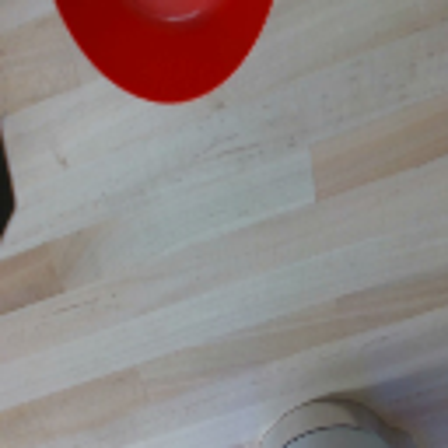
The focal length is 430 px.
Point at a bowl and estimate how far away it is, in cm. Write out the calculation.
Position in the image: (166, 43)
Opposite edges: (82, 50), (250, 50)
Size in the image = 250 − 82 = 168 px
Actual size ≈ 8.7 cm
Depth = focal length × actual size ÷ size in the image = 430 × 8.7 ÷ 168 = 22.3 cm
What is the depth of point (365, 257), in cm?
31.9
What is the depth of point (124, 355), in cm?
35.2
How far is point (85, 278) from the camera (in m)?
0.32
